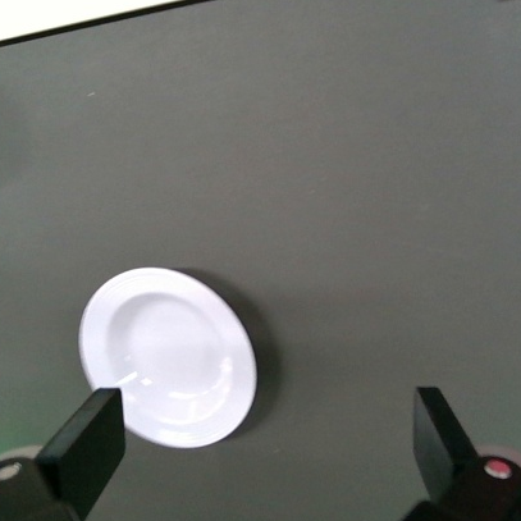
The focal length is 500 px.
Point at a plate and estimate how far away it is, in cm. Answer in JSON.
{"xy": [169, 357], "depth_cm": 58.9}
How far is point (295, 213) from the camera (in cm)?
51.6
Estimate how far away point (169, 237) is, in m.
0.564
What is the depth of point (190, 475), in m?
0.632
